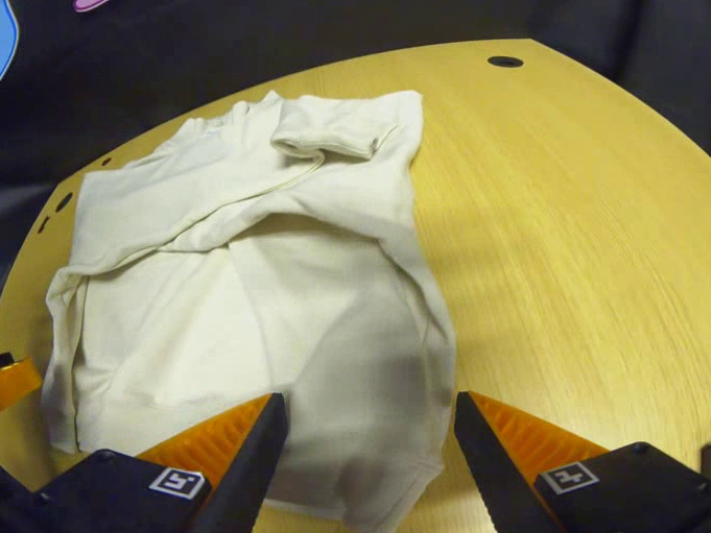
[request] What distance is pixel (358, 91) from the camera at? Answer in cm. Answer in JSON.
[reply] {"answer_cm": 39.6}
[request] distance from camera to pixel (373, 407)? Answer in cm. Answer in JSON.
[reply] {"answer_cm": 16.2}
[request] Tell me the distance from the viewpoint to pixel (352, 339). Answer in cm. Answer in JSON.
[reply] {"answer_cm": 18.7}
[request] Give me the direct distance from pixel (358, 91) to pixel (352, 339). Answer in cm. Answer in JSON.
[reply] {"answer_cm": 37.9}
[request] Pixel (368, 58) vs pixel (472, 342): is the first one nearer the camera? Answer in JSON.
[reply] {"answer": false}
